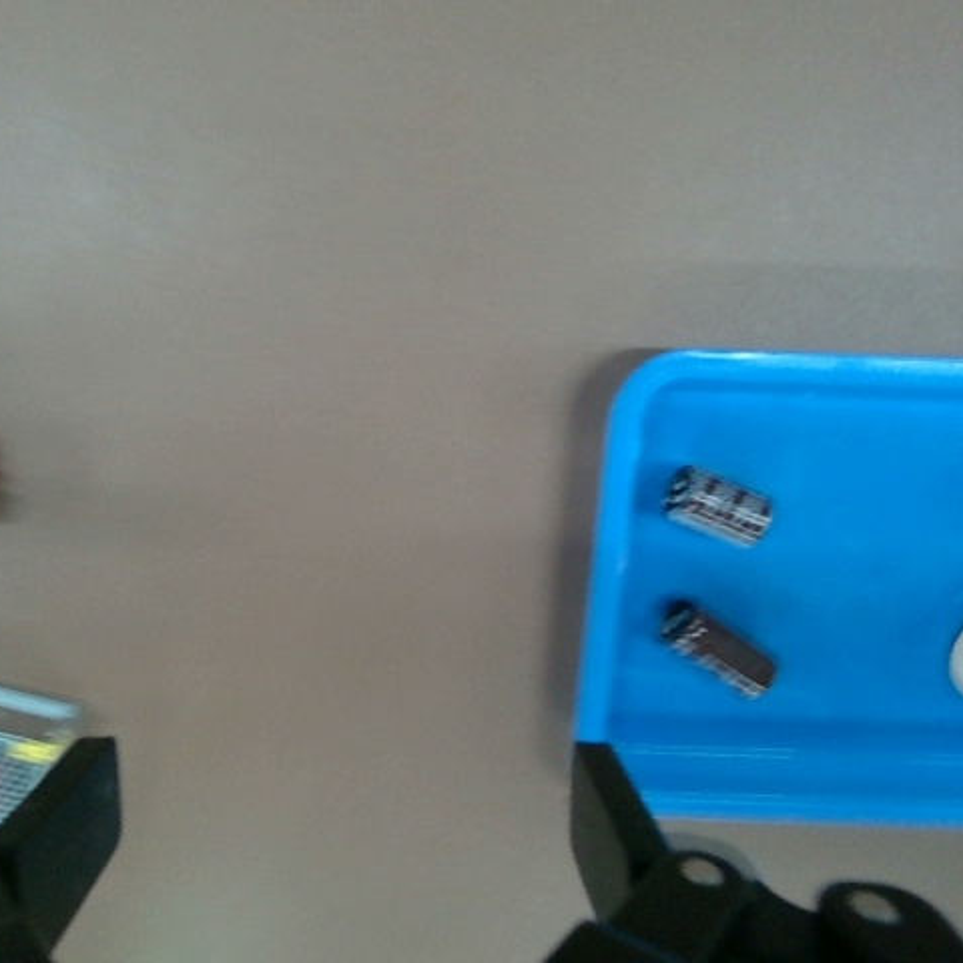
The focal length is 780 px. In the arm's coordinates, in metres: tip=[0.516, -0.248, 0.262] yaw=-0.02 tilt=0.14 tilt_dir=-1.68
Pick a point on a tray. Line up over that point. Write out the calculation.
Tray: pixel (626, 580)
Going straight down, the gripper lands at: (380, 491)
Offset right in the image ≈ 0.137 m
Offset up in the image ≈ -0.053 m
Image right, in the arm's axes = (cos(yaw), sin(yaw)) = (cos(-0.02), sin(-0.02)) = (1.000, -0.020)
Image up, in the arm's axes = (-sin(yaw), cos(yaw)) = (0.020, 1.000)
Move = offset right × image right + offset up × image up = 0.137 × (1.000, -0.020) + (-0.053) × (0.020, 1.000) = (0.136, -0.056) m
Goal = tip + move = (0.516, -0.248) + (0.136, -0.056) = (0.652, -0.304) m
Length of the move = √(0.136² + (-0.056)²) = 0.147 m
Lined up already (within 0.02 m)? 0.147 ≥ 0.02, so no
